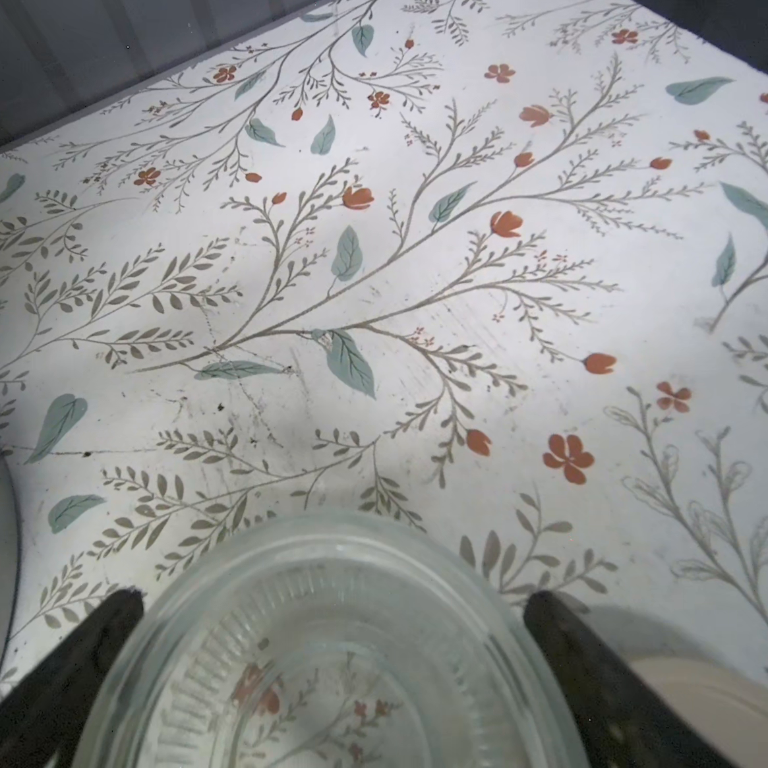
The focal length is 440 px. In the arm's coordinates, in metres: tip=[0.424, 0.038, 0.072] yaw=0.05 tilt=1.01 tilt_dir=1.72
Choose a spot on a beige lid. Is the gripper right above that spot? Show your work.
Beige lid: pixel (741, 716)
Where the gripper would land: (365, 630)
Error right in the image ≈ 0.096 m
Error up in the image ≈ -0.018 m
Image right, in the arm's axes = (cos(yaw), sin(yaw)) = (cos(0.05), sin(0.05)) = (0.999, 0.050)
Image up, in the arm's axes = (-sin(yaw), cos(yaw)) = (-0.050, 0.999)
Move = error right · image right + error up · image up = 0.096 · (0.999, 0.050) + (-0.018) · (-0.050, 0.999) = (0.097, -0.013) m
New position = tip + move = (0.424, 0.038) + (0.097, -0.013) = (0.521, 0.025) m
Distance to move = √(0.097² + (-0.013)²) = 0.098 m
Lined up (within 0.02 m)? 0.098 ≥ 0.02, so no
